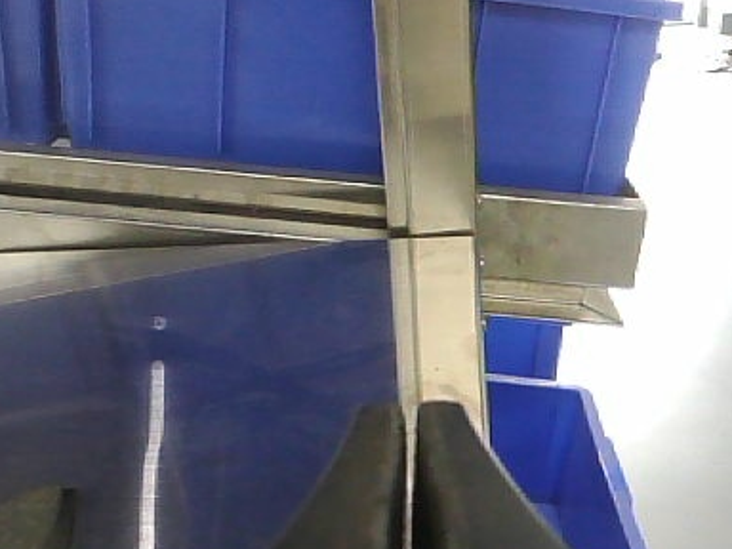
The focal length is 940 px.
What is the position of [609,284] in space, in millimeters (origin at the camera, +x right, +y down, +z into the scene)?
(186, 8, 713)

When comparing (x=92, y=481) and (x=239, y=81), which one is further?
(x=239, y=81)

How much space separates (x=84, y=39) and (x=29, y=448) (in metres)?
0.374

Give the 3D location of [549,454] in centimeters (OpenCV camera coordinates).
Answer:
(25.7, 25.2, 131.7)

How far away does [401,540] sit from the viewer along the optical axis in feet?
0.312

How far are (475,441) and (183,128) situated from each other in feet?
2.158

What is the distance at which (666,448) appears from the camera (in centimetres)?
176.8

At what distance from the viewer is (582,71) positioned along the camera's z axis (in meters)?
0.693

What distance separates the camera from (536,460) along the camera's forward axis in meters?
1.330

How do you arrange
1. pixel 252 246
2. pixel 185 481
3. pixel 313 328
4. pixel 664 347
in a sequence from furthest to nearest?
pixel 664 347, pixel 252 246, pixel 313 328, pixel 185 481

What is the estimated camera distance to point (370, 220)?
0.690 meters

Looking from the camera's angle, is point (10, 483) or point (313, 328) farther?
point (313, 328)

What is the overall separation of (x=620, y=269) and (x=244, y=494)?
40.0cm

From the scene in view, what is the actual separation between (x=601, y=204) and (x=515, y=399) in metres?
0.640

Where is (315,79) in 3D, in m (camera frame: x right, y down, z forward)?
(-0.038, -0.148, 0.710)

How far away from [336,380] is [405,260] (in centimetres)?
15.3

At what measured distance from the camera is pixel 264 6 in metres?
0.688

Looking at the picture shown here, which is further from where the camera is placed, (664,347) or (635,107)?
(664,347)

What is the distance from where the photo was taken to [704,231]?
105.13 inches

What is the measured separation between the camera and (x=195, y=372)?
0.503m

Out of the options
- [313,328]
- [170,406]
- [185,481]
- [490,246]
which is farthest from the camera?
[490,246]

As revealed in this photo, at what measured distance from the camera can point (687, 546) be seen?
153.6 centimetres

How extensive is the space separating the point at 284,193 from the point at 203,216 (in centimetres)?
6.2
